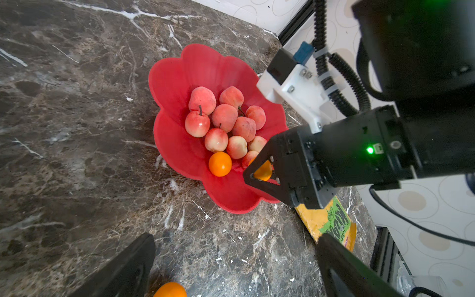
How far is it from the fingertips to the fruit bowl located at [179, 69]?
I'd put it at 22.0 centimeters.
